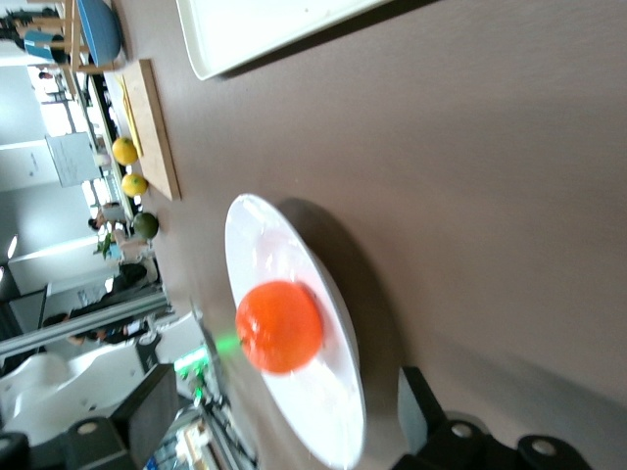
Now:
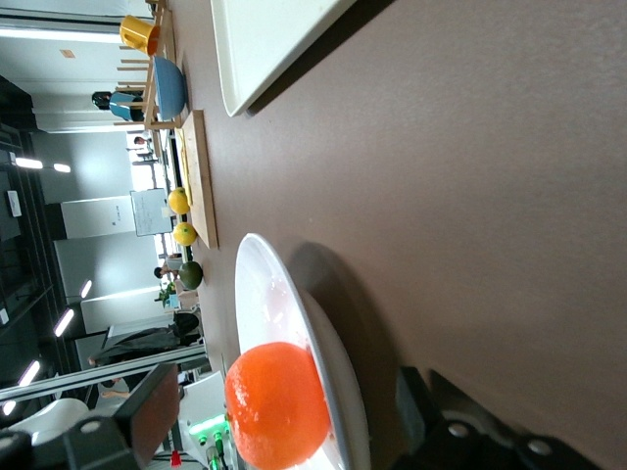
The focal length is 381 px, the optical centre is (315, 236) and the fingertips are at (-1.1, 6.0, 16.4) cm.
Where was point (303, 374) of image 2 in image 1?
[300, 302]
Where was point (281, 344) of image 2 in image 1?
[281, 281]
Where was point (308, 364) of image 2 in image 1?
[303, 295]
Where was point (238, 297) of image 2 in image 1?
[228, 246]
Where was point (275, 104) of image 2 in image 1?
[253, 76]
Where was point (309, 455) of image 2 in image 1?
[308, 361]
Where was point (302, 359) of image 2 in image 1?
[298, 292]
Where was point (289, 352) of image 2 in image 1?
[288, 286]
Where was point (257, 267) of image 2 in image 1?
[248, 221]
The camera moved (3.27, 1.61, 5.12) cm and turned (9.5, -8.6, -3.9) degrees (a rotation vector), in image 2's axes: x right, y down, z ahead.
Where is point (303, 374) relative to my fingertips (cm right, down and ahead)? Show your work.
Same point in image 1: (300, 302)
Lens distortion: small
Corrected for the turn = (300, 302) rotated by (-9.5, 8.6, 3.9) degrees = (351, 371)
Shift in x = 351 − 303 = 48 px
Pixels from centre = 351 − 315 = 36 px
Depth = (focal length × move right − pixels from centre × move ahead) / shift = (381 × 3.27 − 36 × 5.12) / 48 = (1245.87 − 184.32) / 48 = 1061.55 / 48 = 22.1 cm
Right of the camera = (x − centre x) × depth / focal length = (303 − 315) × 22.1 / 381 = -0.7 cm
Down from the camera = (y − centre y) × depth / focal length = (374 − 236) × 22.1 / 381 = 8.0 cm
From the fingertips = (right, down, depth) − fingertips = (-0.7, 8.0, 22.1) − (-1.1, 6.0, 16.4) = (0.4, 2.0, 5.7) cm
Between the fingers? no
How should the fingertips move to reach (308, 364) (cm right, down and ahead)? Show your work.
Same point in image 1: (303, 295)
Lens distortion: small
Corrected for the turn = (303, 295) rotated by (-9.5, 8.6, 3.9) degrees = (355, 364)
Shift in x = 355 − 308 = 47 px
Pixels from centre = 355 − 315 = 40 px
Depth = (focal length × move right − pixels from centre × move ahead) / shift = (381 × 3.27 − 40 × 5.12) / 47 = (1245.87 − 204.8) / 47 = 1041.07 / 47 = 22.2 cm
Right of the camera = (x − centre x) × depth / focal length = (308 − 315) × 22.2 / 381 = -0.4 cm
Down from the camera = (y − centre y) × depth / focal length = (364 − 236) × 22.2 / 381 = 7.5 cm
From the fingertips = (right, down, depth) − fingertips = (-0.4, 7.5, 22.2) − (-1.1, 6.0, 16.4) = (0.7, 1.5, 5.8) cm
Between the fingers? no
